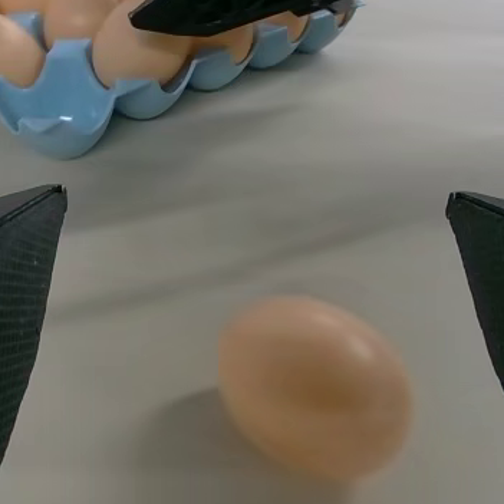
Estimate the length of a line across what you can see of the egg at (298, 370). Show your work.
Actual size ~ 4.8 cm
Opposite edges: (242, 314), (389, 461)
Size in the image = sqrt((389 - 242)**2 + (461 - 314)**2) = 208 px
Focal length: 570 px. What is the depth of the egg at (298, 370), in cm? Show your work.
Distance from the camera = focal length * actual size / size in the image = 570 * 4.8 / 208 = 13.2 cm
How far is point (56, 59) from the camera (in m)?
0.248
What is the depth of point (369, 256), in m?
0.207
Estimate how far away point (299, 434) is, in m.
0.126
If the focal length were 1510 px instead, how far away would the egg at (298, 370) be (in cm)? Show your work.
Distance from the camera = focal length * actual size / size in the image = 1510 * 4.8 / 208 = 34.8 cm
